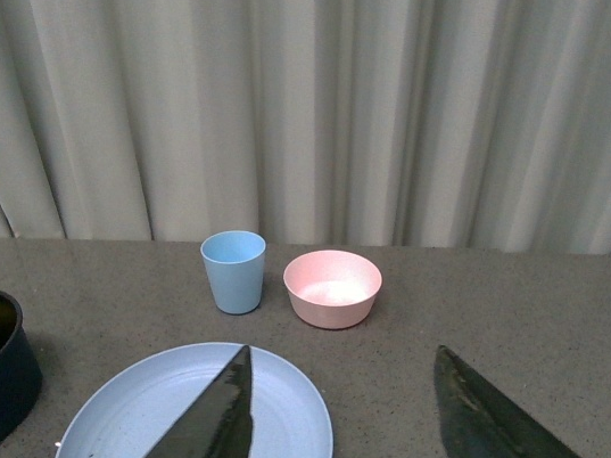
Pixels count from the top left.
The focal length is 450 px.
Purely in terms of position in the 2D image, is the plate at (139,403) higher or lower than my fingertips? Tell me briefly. The plate at (139,403) is lower in the 2D image.
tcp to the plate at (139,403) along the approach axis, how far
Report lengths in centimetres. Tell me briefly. The approach depth from the fingertips to the plate at (139,403) is about 22.4 centimetres.
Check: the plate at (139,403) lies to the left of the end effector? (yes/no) yes
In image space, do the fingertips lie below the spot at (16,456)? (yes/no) No.
